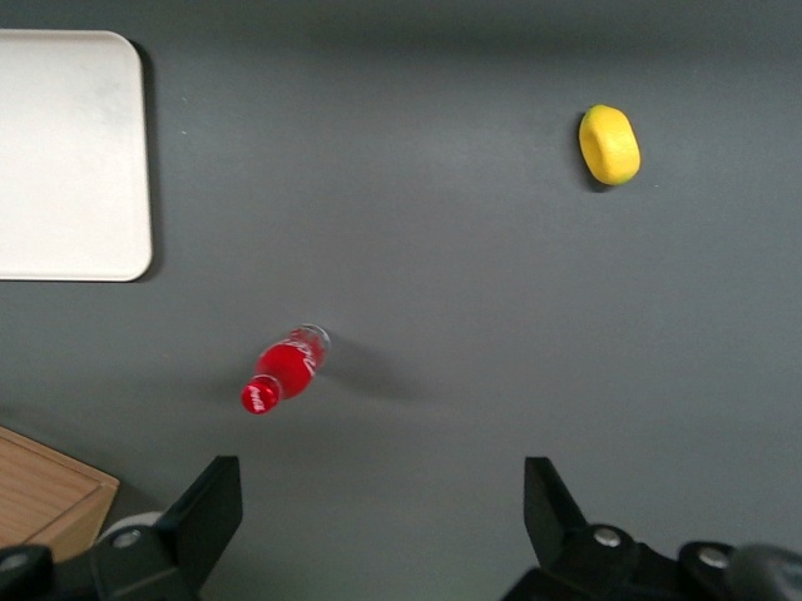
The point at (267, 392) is 17.7 centimeters above the table.
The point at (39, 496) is 6.3 centimeters above the table.
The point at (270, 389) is 17.4 centimeters above the table.
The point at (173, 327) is 0.0 centimeters above the table.
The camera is 55.5 centimeters above the table.
